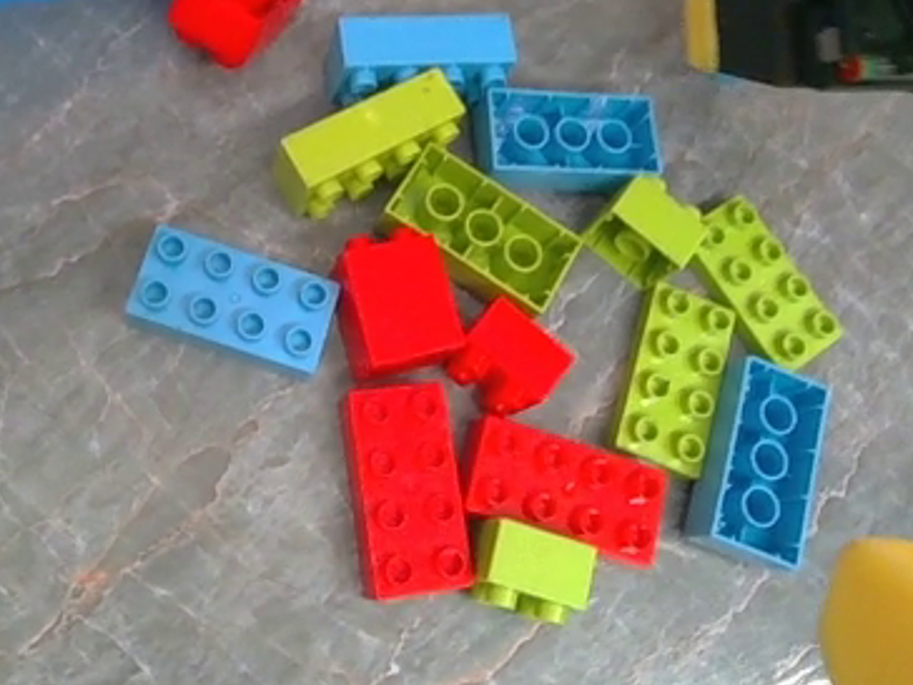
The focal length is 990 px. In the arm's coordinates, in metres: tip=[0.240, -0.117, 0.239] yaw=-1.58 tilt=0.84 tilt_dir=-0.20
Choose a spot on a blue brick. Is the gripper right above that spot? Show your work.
Blue brick: pixel (239, 302)
Where the gripper would land: (204, 590)
Error right in the picture ≈ 0.006 m
Error up in the picture ≈ 0.087 m
Picture right, in the arm's axes = (cos(yaw), sin(yaw)) = (cos(-1.58), sin(-1.58)) = (-0.009, -1.000)
Picture up, in the arm's axes = (-sin(yaw), cos(yaw)) = (1.000, -0.009)
Move = error right × picture right + error up × picture up = 0.006 × (-0.009, -1.000) + 0.087 × (1.000, -0.009) = (0.087, -0.007) m
Goal = tip + move = (0.240, -0.117) + (0.087, -0.007) = (0.327, -0.124) m
Length of the move = √(0.087² + (-0.007)²) = 0.087 m
Lined up (within 0.02 m)? 0.087 ≥ 0.02, so no
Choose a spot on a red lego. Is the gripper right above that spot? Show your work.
Red lego: pixel (395, 427)
Where the gripper would land: (204, 590)
Error right in the picture ≈ 0.057 m
Error up in the picture ≈ 0.048 m
Picture right, in the arm's axes = (cos(yaw), sin(yaw)) = (cos(-1.58), sin(-1.58)) = (-0.009, -1.000)
Picture up, in the arm's axes = (-sin(yaw), cos(yaw)) = (1.000, -0.009)
Move = error right × picture right + error up × picture up = 0.057 × (-0.009, -1.000) + 0.048 × (1.000, -0.009) = (0.047, -0.057) m
Goal = tip + move = (0.240, -0.117) + (0.047, -0.057) = (0.287, -0.174) m
Length of the move = √(0.047² + (-0.057)²) = 0.074 m
Lined up (within 0.02 m)? 0.074 ≥ 0.02, so no
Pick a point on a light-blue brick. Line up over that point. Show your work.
Light-blue brick: pixel (379, 51)
Where the gripper would land: (204, 590)
Error right in the picture ≈ 0.050 m
Error up in the picture ≈ 0.175 m
Picture right, in the arm's axes = (cos(yaw), sin(yaw)) = (cos(-1.58), sin(-1.58)) = (-0.009, -1.000)
Picture up, in the arm's axes = (-sin(yaw), cos(yaw)) = (1.000, -0.009)
Move = error right × picture right + error up × picture up = 0.050 × (-0.009, -1.000) + 0.175 × (1.000, -0.009) = (0.175, -0.052) m
Goal = tip + move = (0.240, -0.117) + (0.175, -0.052) = (0.415, -0.169) m
Length of the move = √(0.175² + (-0.052)²) = 0.183 m
Already lined up (within 0.02 m)? 0.183 ≥ 0.02, so no
